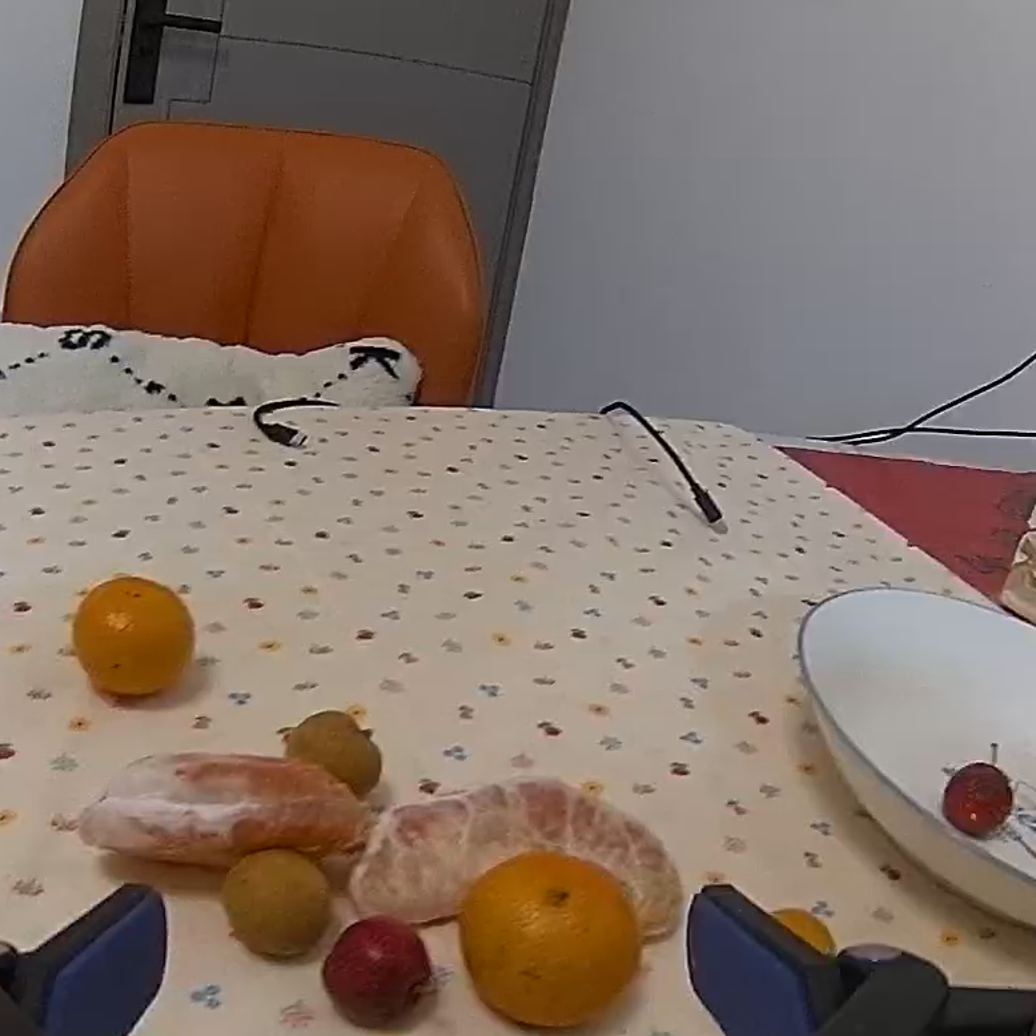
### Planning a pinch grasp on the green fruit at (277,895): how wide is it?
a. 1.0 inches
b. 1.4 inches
a. 1.0 inches

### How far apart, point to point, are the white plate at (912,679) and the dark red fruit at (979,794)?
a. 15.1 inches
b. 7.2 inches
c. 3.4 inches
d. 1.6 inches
c. 3.4 inches

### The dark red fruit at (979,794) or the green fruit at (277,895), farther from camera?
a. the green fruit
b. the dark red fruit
b. the dark red fruit

